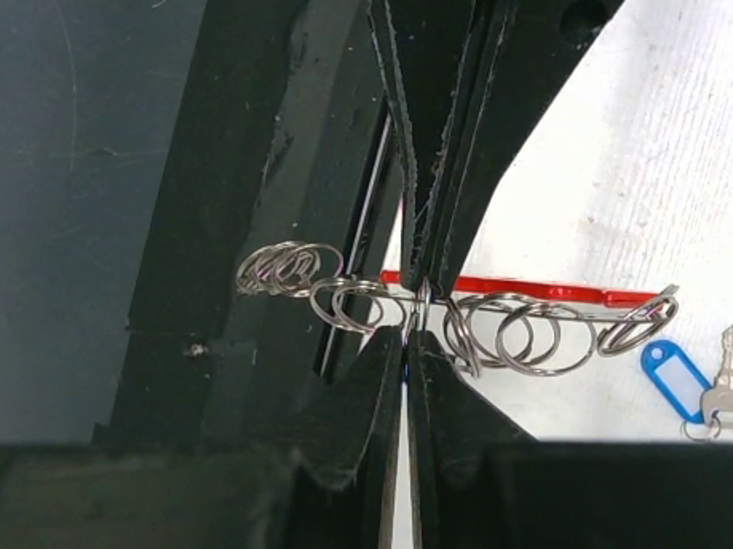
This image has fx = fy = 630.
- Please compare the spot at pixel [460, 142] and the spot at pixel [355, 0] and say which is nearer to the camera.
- the spot at pixel [460, 142]
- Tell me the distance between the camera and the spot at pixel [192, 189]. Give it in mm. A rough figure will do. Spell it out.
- four hundred seven millimetres
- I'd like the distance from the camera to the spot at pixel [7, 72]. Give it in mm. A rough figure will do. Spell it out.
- four hundred fifty-four millimetres
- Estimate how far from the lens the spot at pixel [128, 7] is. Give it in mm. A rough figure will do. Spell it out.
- four hundred twenty-four millimetres
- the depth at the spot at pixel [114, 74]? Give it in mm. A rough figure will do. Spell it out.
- four hundred twenty-seven millimetres
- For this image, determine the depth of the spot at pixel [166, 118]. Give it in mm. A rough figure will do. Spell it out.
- four hundred fourteen millimetres
